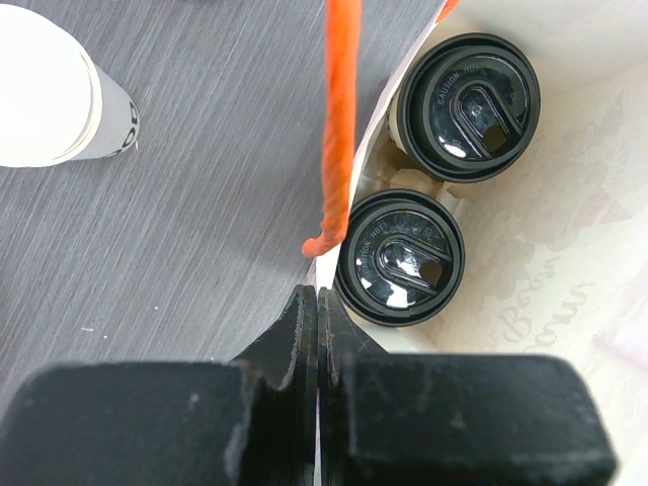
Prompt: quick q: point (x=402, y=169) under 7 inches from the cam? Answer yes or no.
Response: No

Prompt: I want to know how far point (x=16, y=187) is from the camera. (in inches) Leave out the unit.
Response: 13.6

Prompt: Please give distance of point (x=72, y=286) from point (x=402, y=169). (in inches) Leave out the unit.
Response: 12.7

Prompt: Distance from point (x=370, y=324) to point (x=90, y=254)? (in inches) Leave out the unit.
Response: 10.5

